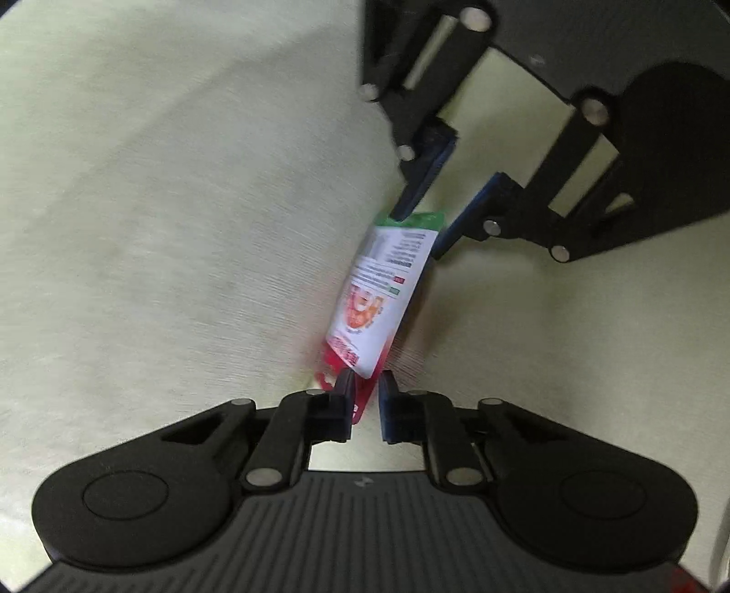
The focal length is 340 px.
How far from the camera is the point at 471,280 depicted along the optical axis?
0.561ft

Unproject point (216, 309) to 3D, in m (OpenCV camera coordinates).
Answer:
(-0.080, 0.007, 0.170)

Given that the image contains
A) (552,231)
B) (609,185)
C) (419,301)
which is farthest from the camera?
(419,301)

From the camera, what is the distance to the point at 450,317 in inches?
6.82

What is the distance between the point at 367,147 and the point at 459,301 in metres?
0.11

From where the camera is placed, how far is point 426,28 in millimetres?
66

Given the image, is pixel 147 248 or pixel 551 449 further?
pixel 147 248

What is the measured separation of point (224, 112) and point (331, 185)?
0.08 meters

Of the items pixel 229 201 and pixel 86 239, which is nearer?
pixel 86 239

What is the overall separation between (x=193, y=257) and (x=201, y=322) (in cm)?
3.5

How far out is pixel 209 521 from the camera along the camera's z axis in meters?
0.04

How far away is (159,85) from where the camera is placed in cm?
11.4

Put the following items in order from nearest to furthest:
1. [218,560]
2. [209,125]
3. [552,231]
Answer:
[218,560] → [552,231] → [209,125]

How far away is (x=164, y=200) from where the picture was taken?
13.6cm

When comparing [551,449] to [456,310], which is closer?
[551,449]

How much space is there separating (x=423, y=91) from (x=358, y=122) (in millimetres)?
118

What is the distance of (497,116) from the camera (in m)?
0.20

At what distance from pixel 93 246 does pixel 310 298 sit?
12.9 centimetres

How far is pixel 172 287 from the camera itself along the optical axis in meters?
0.15

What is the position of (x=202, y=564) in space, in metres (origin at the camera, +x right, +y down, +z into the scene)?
(-0.024, 0.039, 0.034)

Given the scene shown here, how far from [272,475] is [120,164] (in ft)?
0.47

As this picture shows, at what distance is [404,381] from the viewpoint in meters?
0.18

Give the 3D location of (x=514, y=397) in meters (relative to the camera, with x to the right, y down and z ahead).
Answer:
(0.065, 0.044, 0.136)
